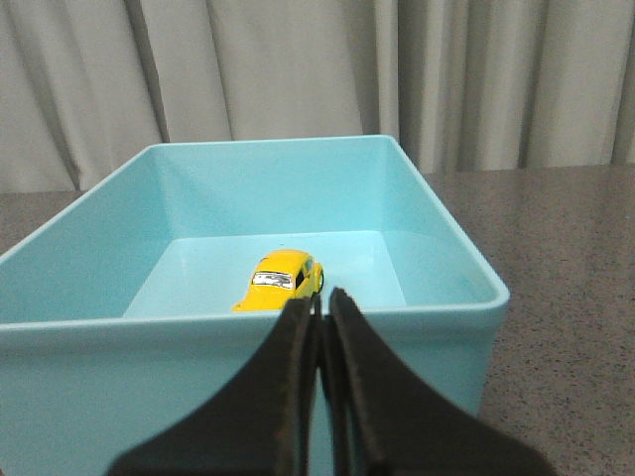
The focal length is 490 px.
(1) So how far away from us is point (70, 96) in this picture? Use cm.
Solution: 65.1 cm, roughly.
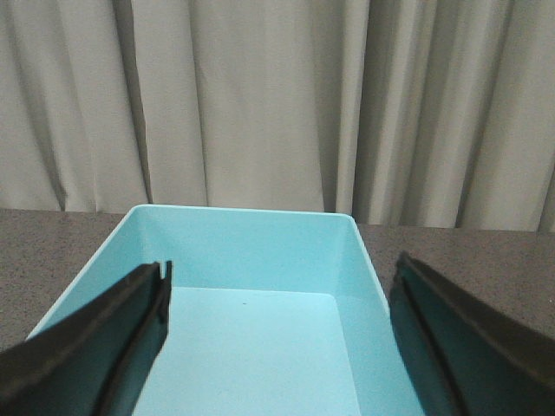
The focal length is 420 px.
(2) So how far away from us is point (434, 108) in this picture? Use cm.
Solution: 66.6 cm, roughly.
